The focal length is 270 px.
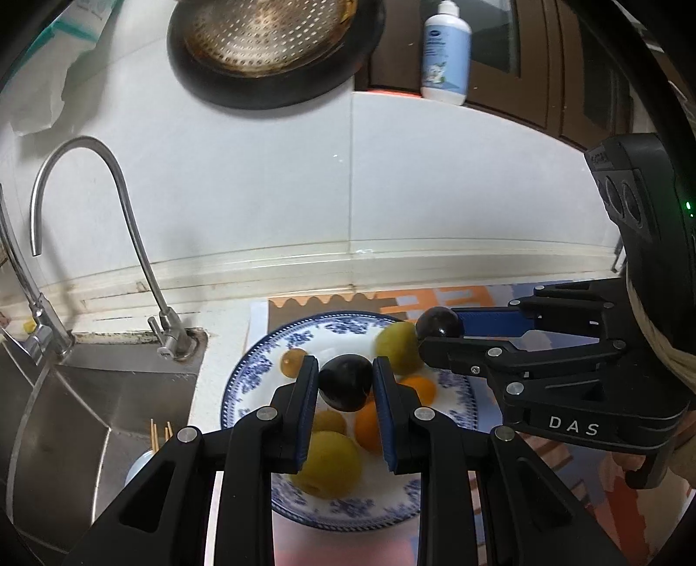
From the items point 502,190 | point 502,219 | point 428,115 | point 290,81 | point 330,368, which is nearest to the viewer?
point 330,368

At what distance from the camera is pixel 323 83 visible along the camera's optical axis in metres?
0.202

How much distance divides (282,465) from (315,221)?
28.5 centimetres

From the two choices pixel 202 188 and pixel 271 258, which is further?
pixel 271 258

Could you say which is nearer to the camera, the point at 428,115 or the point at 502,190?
the point at 428,115

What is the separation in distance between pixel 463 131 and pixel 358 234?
192 mm

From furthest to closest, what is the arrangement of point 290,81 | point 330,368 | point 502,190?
point 502,190, point 290,81, point 330,368

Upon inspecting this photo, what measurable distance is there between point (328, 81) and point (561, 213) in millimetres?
434

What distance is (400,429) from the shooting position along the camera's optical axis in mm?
74

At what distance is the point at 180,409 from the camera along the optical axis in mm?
220

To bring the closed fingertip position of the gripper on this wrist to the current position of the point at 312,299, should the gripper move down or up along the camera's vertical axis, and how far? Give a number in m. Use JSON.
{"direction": "up", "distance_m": 0.030}

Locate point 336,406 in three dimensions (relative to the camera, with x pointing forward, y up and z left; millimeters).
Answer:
(119, -53, 4)

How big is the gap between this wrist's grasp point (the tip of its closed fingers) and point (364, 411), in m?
0.069

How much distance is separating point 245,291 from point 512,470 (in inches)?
13.47

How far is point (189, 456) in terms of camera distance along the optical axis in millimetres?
55

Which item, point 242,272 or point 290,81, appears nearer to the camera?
point 290,81

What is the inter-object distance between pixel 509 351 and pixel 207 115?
0.331 metres

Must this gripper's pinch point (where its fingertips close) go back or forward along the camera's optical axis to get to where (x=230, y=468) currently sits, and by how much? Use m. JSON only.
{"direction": "back", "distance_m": 0.078}

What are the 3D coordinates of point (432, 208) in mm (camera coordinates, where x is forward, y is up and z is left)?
(322, 114, -114)

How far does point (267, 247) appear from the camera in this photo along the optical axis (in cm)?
32.4

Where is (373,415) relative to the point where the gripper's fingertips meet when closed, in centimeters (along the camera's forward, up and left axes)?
(4.3, -4.9, -2.0)

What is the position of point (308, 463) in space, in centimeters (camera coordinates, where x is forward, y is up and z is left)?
(13.6, -10.0, 2.2)

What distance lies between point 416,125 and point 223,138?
216 mm

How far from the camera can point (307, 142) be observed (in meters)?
0.253

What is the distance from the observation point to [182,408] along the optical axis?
220mm

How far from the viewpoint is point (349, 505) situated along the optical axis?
0.142m

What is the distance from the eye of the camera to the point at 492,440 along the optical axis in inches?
2.44
